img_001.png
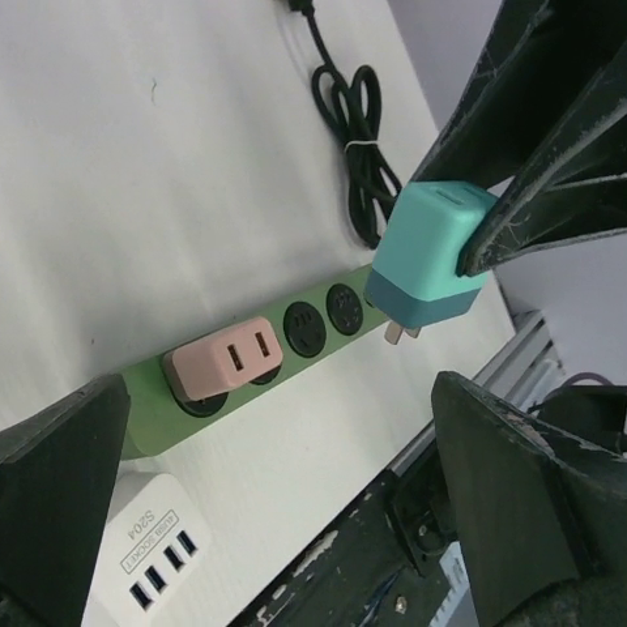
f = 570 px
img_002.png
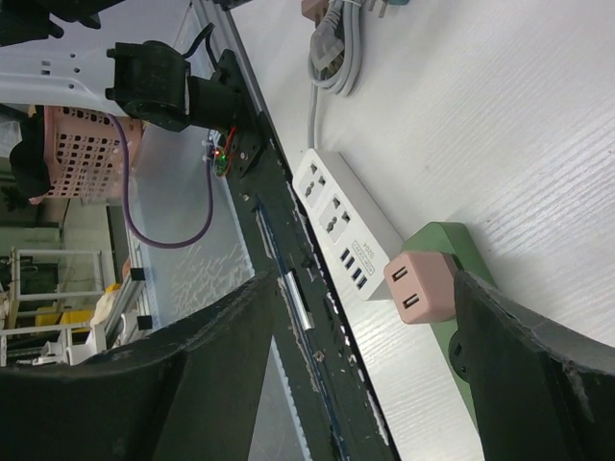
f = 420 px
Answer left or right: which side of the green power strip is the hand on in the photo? left
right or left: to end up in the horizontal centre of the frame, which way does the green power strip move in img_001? right
